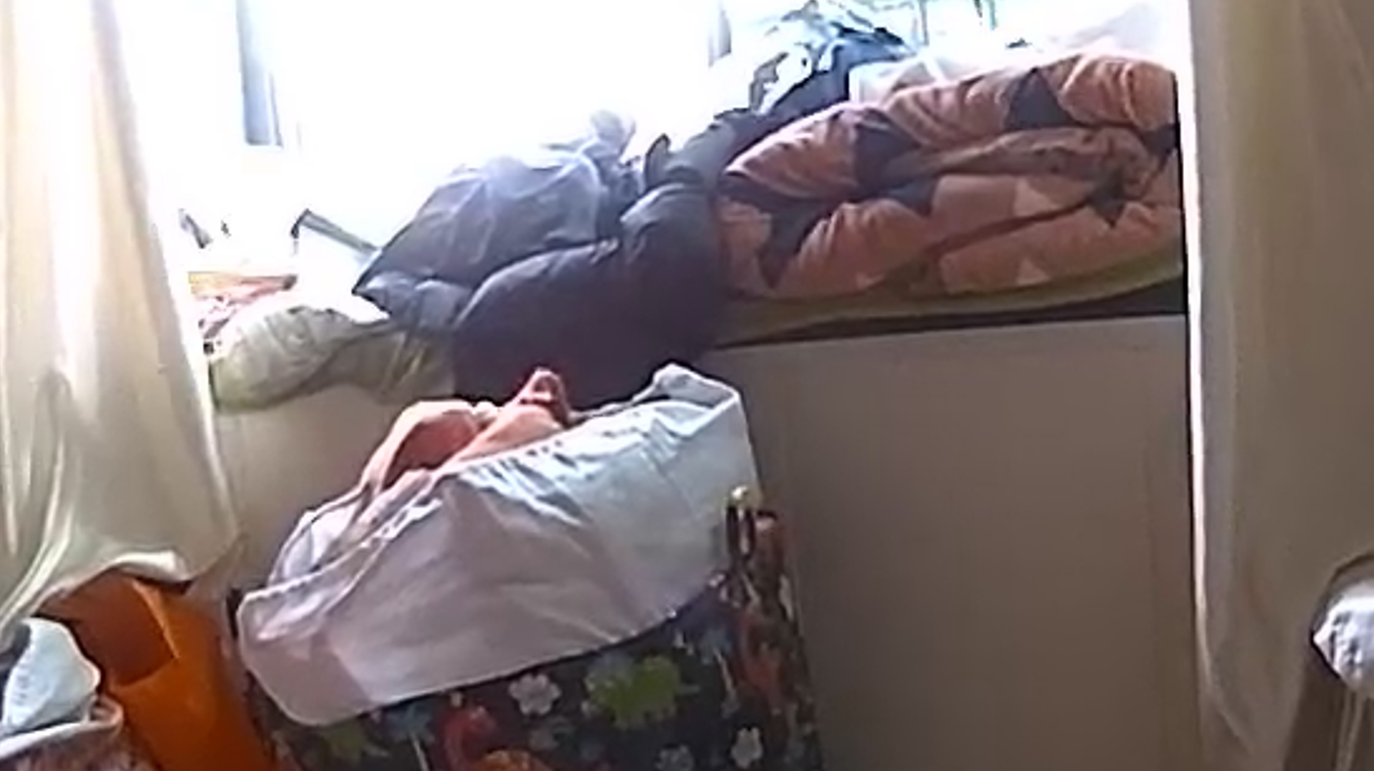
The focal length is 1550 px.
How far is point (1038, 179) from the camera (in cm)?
149.5
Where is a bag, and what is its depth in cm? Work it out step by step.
Pixel: (563, 548)
Edge pixels: (466, 464), (545, 664)
Apparent size = √((545 - 466)² + (664 - 464)²) = 215 px
True size ≈ 18.5 cm
Distance = focal length × true size / apparent size = 1550 × 18.5 / 215 = 133.4 cm
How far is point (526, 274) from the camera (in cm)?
169.9
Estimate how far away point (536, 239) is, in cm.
177.2
